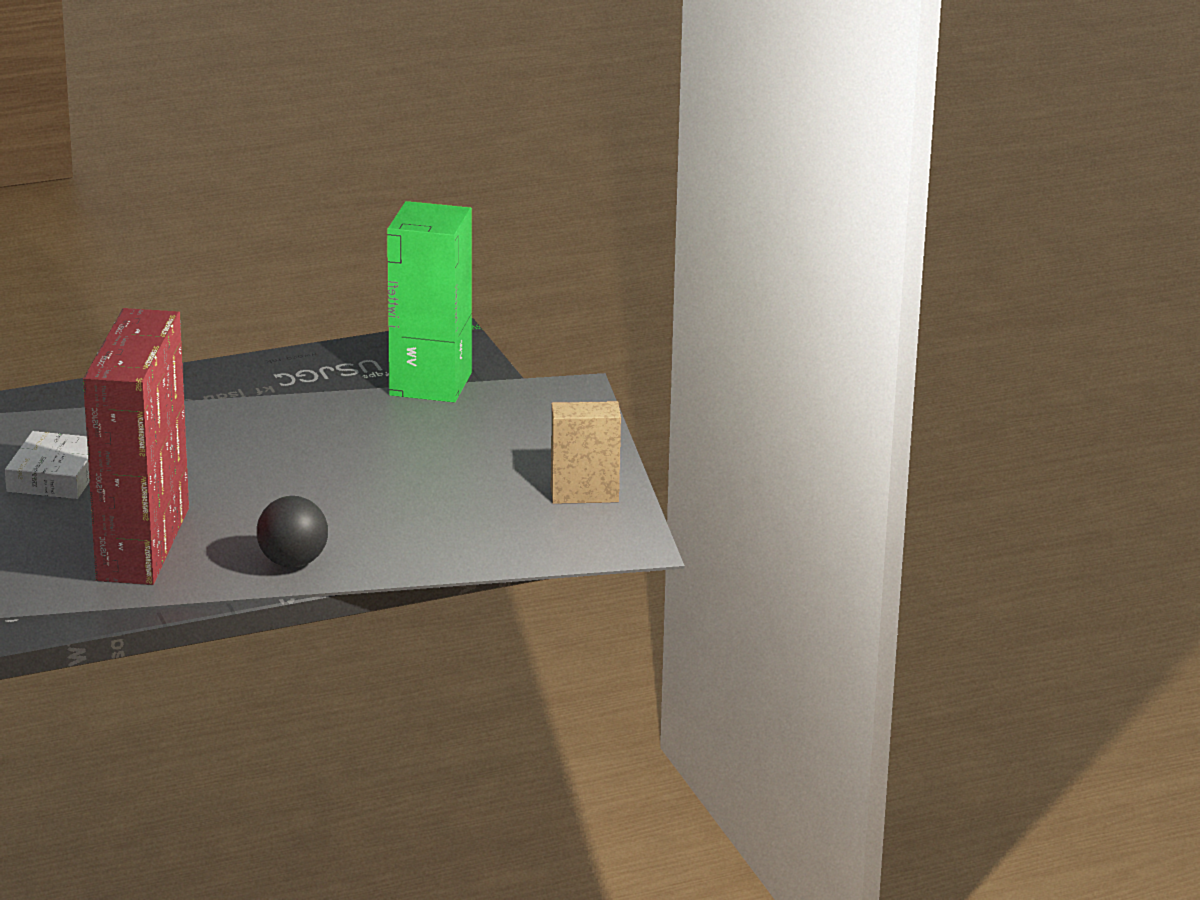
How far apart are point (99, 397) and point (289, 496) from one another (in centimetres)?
21.2

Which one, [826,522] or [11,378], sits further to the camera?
[11,378]

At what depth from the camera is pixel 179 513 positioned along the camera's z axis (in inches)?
122.88

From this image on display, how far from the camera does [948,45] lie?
238.10 inches

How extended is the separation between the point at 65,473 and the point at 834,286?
2.535 ft

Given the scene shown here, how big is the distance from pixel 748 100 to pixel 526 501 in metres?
0.502

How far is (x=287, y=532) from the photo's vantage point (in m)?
3.025

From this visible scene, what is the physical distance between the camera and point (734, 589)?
3628 mm

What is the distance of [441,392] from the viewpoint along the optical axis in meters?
3.368

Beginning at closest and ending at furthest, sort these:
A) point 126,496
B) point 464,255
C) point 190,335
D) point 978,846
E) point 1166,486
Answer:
point 126,496 < point 464,255 < point 978,846 < point 1166,486 < point 190,335

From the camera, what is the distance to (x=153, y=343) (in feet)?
9.853

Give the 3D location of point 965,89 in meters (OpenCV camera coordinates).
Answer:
(0.650, -0.641, 5.854)

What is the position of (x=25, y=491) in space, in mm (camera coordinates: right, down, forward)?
(-556, 40, 3181)

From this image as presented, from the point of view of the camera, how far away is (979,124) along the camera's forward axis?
570.8 centimetres

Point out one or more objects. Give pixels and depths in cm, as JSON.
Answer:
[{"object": "box", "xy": [585, 452], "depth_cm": 315.9}]

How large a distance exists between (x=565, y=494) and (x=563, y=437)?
62 mm

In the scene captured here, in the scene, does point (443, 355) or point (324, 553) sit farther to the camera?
point (443, 355)

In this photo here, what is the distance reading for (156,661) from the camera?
4.090 m
